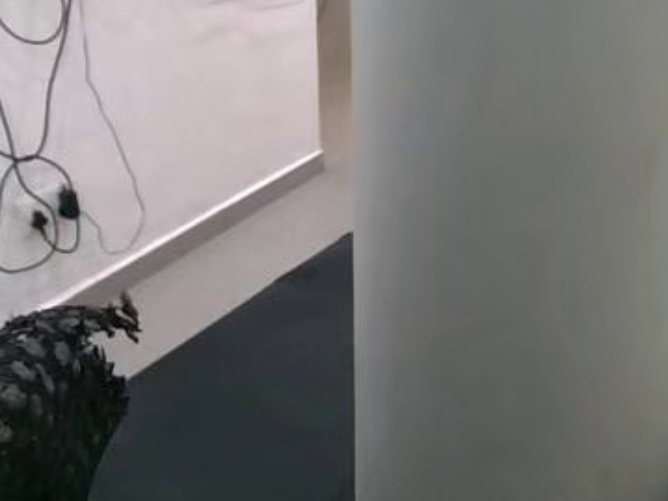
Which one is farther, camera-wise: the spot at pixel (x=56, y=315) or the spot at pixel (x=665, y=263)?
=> The farther one is the spot at pixel (x=56, y=315).
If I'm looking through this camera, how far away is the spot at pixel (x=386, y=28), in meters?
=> Estimated at 0.065 m.
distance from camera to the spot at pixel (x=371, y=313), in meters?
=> Depth: 0.076 m.
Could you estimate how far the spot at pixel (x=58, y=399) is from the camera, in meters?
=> 0.077 m.
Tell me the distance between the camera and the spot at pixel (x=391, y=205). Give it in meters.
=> It's 0.069 m away.
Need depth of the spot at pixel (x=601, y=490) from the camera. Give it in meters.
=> It's roughly 0.072 m from the lens.
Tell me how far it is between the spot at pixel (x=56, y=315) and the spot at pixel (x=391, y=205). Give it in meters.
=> Best guess: 0.046 m.
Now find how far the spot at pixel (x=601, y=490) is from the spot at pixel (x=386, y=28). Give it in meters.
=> Looks like 0.047 m.
